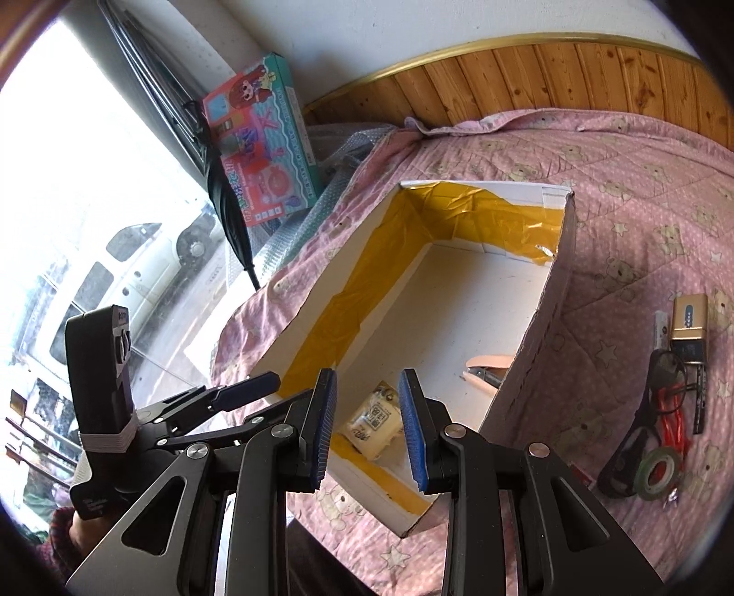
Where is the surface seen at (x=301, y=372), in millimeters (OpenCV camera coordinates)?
(-73, 81, 320)

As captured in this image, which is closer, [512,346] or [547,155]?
[512,346]

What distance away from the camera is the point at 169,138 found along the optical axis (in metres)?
0.74

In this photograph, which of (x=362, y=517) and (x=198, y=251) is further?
(x=198, y=251)

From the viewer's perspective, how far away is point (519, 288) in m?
0.30

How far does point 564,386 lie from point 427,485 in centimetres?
23.1

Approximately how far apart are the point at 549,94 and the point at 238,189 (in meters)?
0.86

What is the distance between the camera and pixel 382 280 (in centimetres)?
37.1

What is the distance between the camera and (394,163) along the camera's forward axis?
62.0cm

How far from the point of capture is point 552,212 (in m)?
0.23

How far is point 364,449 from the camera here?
27.0 cm

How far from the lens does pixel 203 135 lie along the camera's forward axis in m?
0.65

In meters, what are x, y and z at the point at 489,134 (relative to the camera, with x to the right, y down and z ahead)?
(0.287, -0.387, 0.514)

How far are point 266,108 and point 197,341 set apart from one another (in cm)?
66.0

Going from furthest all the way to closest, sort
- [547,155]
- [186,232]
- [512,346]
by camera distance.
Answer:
[186,232], [547,155], [512,346]

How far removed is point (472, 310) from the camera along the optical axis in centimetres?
32.3

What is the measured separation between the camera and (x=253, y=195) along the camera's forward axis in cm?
75.2

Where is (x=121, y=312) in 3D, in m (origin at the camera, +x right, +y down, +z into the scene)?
(-0.164, 0.006, 0.139)

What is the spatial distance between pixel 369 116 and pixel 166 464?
0.90m

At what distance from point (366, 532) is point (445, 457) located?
23.8 cm

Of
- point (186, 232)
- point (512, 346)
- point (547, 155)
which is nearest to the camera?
point (512, 346)

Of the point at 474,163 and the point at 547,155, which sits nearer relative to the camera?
the point at 547,155

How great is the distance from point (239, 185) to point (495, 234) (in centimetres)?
74.0
